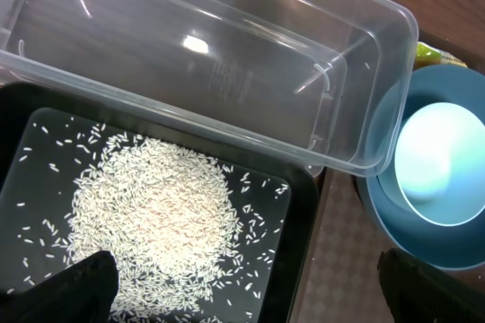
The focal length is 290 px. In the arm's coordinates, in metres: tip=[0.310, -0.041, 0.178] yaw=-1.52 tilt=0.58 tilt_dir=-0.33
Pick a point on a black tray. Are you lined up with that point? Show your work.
Black tray: pixel (15, 101)
Spot straight below the gripper: (198, 212)
Offset right in the picture ≈ -0.150 m
Offset up in the picture ≈ 0.091 m
Picture right, in the arm's axes = (cos(yaw), sin(yaw)) = (cos(-1.52), sin(-1.52)) = (0.051, -0.999)
Picture up, in the arm's axes = (-sin(yaw), cos(yaw)) = (0.999, 0.051)
Move = offset right * picture right + offset up * picture up = -0.150 * (0.051, -0.999) + 0.091 * (0.999, 0.051) = (0.083, 0.154) m
Goal = tip + move = (0.310, -0.041) + (0.083, 0.154) = (0.393, 0.113) m
Length of the move = sqrt(0.083^2 + 0.154^2) = 0.175 m
Lined up (within 0.02 m)? 0.175 >= 0.02, so no
